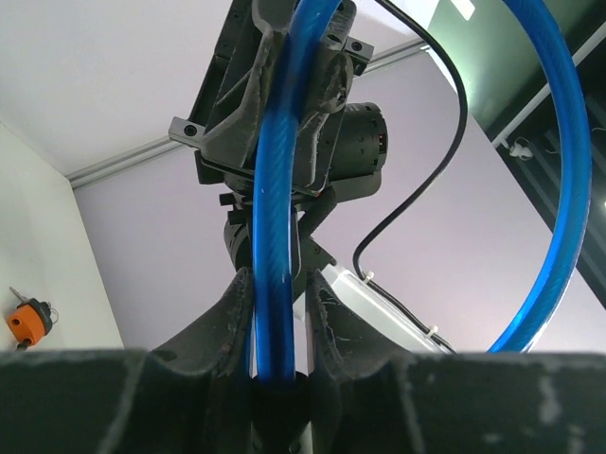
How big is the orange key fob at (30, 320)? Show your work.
Real span ≈ 5.5 cm
Opposite edges: (14, 336), (48, 305)
Span in pixels = sqrt((48 - 14)^2 + (336 - 305)^2) = 46 px
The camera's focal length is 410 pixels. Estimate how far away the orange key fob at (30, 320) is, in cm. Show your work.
Distance = focal length * real span / span in pixels = 410 * 5.5 / 46 = 49.0 cm
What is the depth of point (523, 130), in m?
2.249
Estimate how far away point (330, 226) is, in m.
0.897
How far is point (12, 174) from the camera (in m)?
0.617
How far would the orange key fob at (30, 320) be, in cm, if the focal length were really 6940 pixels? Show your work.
Distance = focal length * real span / span in pixels = 6940 * 5.5 / 46 = 829.8 cm
